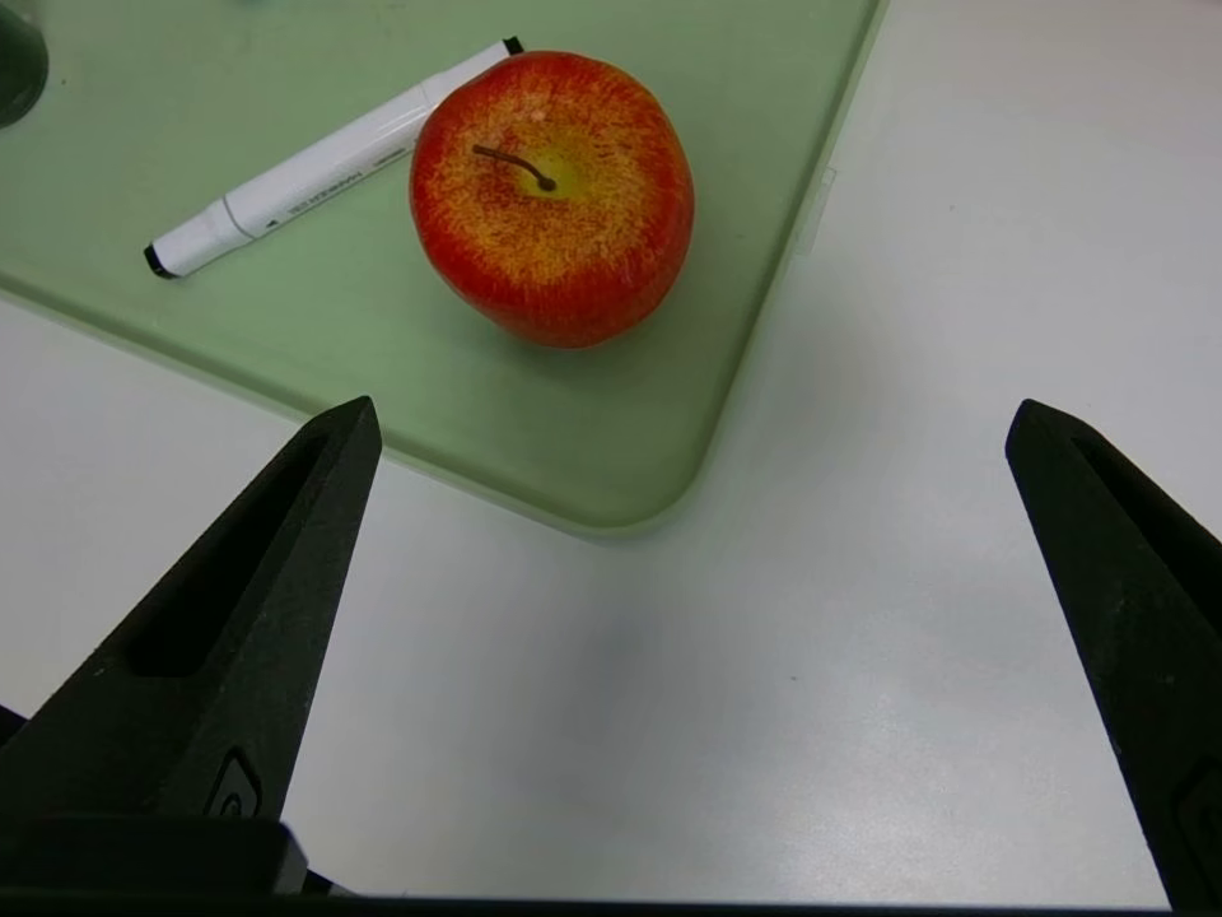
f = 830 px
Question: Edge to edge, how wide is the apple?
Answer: It measures about 7.1 cm.

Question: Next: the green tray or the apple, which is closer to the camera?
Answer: The apple, it seems.

